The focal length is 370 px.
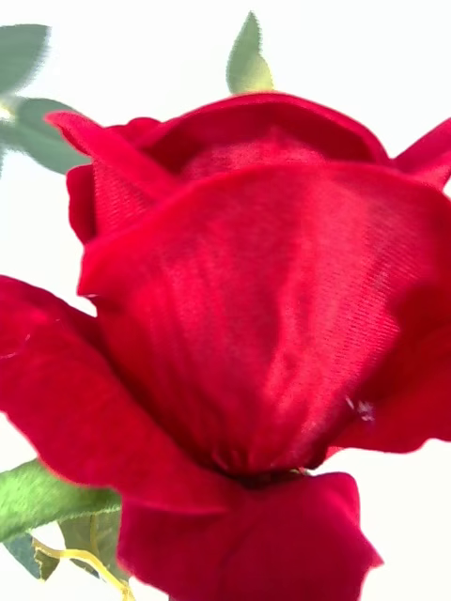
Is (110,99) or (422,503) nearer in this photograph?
(110,99)

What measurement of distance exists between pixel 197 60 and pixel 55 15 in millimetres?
90

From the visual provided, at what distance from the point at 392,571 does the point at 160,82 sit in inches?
17.87

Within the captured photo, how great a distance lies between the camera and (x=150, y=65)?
0.242 meters

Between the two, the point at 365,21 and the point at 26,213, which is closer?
the point at 26,213

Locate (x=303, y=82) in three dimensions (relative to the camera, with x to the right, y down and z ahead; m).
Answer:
(0.061, -0.163, 0.271)

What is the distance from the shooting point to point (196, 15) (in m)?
0.246

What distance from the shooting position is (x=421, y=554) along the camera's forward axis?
0.340 m

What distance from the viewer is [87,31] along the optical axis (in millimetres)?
229

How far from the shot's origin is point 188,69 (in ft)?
0.816

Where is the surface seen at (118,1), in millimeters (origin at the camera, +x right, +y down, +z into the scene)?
(-65, -191, 232)

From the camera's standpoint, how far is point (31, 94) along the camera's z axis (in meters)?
0.222

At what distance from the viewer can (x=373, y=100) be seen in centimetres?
28.9

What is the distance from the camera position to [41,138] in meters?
0.226

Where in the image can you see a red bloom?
(244, 319)

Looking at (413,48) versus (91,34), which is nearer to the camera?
(91,34)

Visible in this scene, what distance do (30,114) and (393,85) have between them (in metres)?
0.270

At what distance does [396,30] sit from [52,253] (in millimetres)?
311
